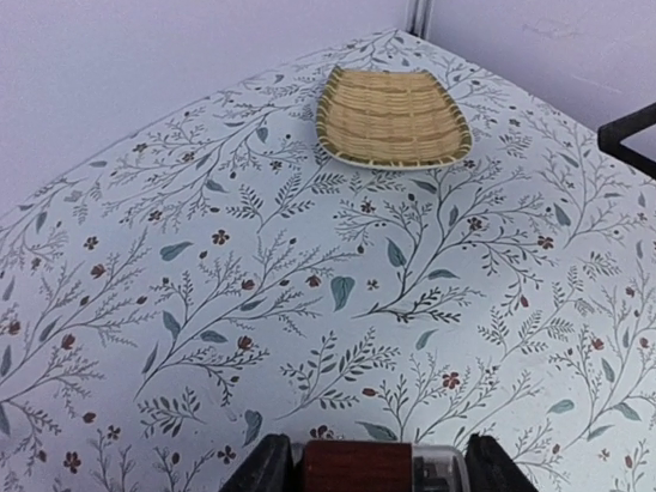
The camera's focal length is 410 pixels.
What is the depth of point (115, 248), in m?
0.34
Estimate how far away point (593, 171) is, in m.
0.47
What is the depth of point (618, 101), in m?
0.53
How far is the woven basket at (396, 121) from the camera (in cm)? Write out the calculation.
Real size ≈ 16.6 cm
Edges: (317, 116), (465, 122)
Size in the image = √((465 − 317)² + (122 − 116)²) = 148 px
Depth = focal length × real size ÷ size in the image = 410 × 16.6 ÷ 148 = 46.0 cm
